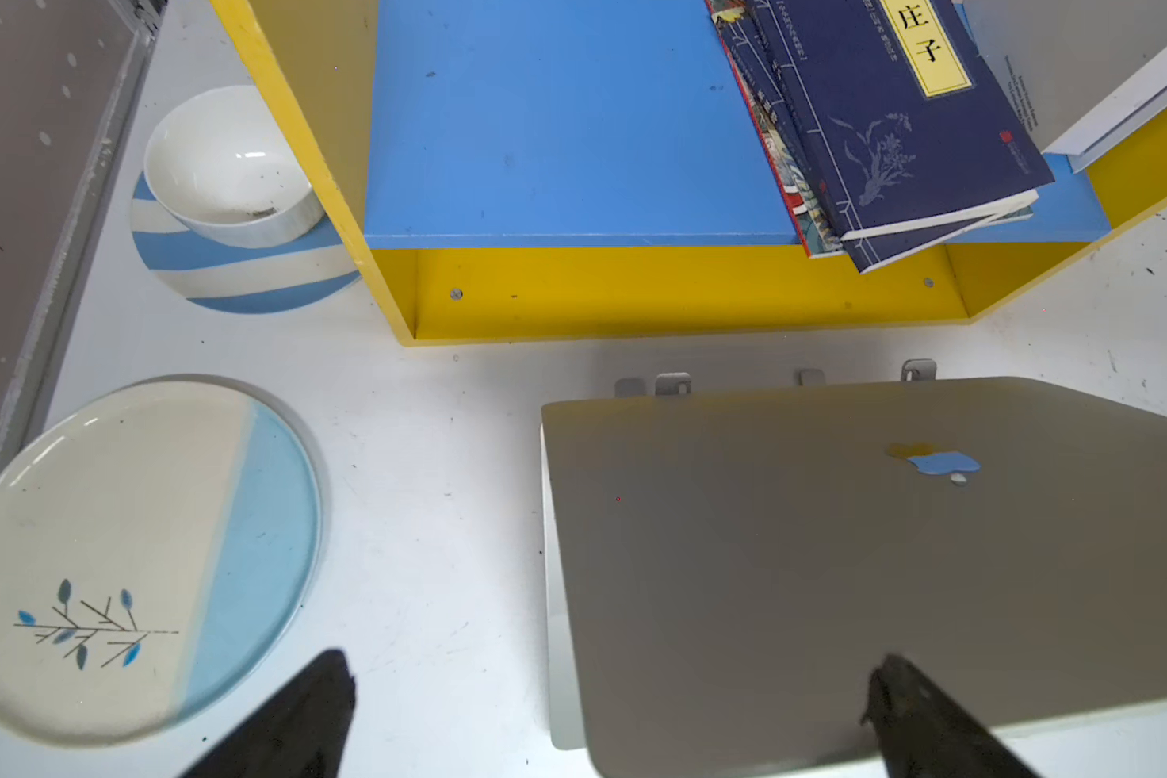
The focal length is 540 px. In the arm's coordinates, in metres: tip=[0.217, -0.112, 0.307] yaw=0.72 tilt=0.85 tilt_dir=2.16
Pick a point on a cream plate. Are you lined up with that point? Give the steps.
Cream plate: at (132, 565)
Spot straight below the gripper: (594, 655)
Error right in the image ≈ -0.268 m
Error up in the image ≈ 0.029 m
Image right, in the arm's axes = (cos(yaw), sin(yaw)) = (cos(0.72), sin(0.72)) = (0.752, 0.659)
Image up, in the arm's axes = (-sin(yaw), cos(yaw)) = (-0.659, 0.752)
Move = error right × image right + error up × image up = -0.268 × (0.752, 0.659) + 0.029 × (-0.659, 0.752) = (-0.221, -0.155) m
Goal = tip + move = (0.217, -0.112) + (-0.221, -0.155) = (-0.004, -0.267) m
Length of the move = √((-0.221)² + (-0.155)²) = 0.270 m
Lined up (within 0.02 m)? 0.270 ≥ 0.02, so no
